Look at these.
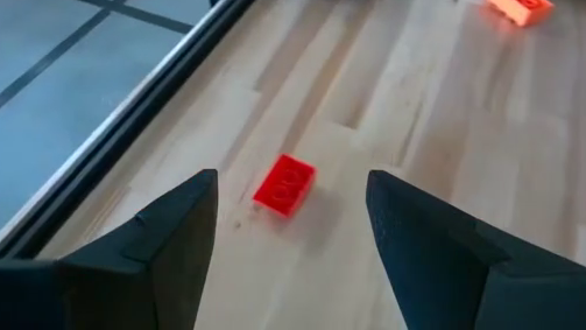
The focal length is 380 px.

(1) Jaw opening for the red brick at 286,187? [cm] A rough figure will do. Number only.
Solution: 3
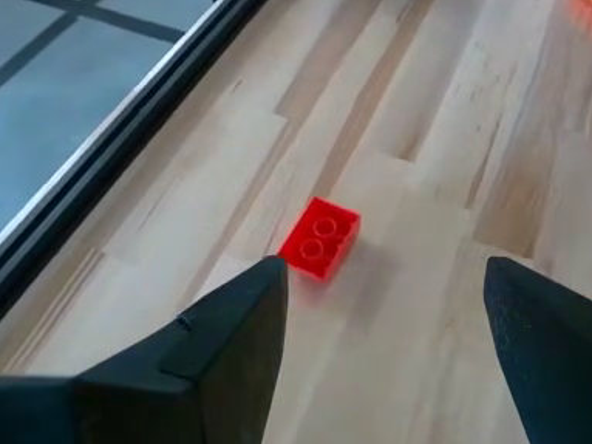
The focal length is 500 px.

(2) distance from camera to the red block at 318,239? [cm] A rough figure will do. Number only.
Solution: 29
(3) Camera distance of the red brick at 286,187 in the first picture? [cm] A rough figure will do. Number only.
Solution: 30
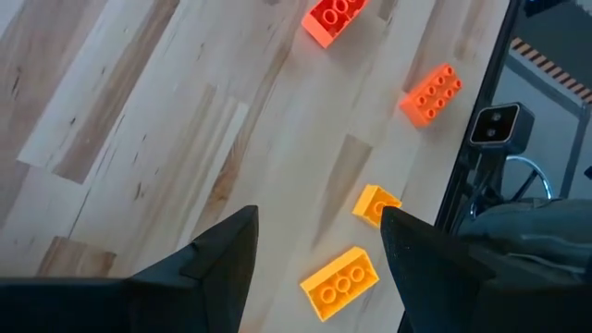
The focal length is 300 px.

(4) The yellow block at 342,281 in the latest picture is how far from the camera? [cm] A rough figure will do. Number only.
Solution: 27
